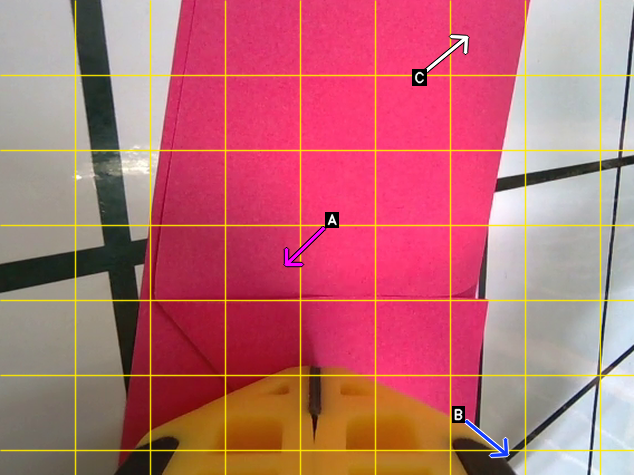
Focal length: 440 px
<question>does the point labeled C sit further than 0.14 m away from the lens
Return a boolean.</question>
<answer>false</answer>
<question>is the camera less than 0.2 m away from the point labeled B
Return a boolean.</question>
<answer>true</answer>
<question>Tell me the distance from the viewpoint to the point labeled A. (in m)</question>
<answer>0.088 m</answer>
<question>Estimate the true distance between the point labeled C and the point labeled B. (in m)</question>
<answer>0.142 m</answer>
